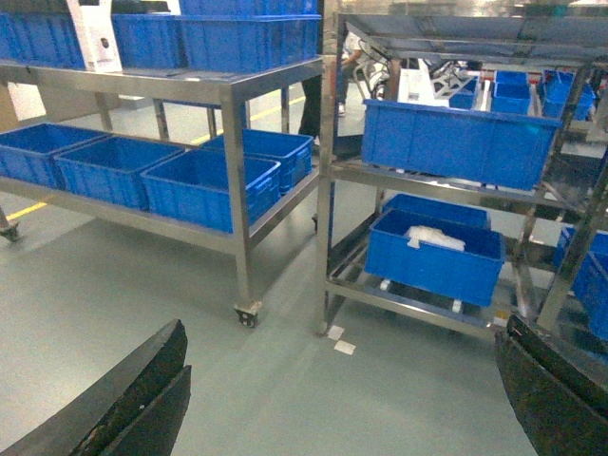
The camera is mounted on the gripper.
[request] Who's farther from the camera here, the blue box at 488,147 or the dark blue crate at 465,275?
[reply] The dark blue crate is farther.
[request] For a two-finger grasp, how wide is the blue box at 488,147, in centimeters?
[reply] I'd say 16.7 cm.
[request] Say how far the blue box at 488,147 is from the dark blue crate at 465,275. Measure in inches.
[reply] That's roughly 16.7 in.
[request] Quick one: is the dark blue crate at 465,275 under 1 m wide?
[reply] yes
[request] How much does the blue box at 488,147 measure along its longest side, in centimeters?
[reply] I'd put the blue box at 488,147 at 45.7 cm.
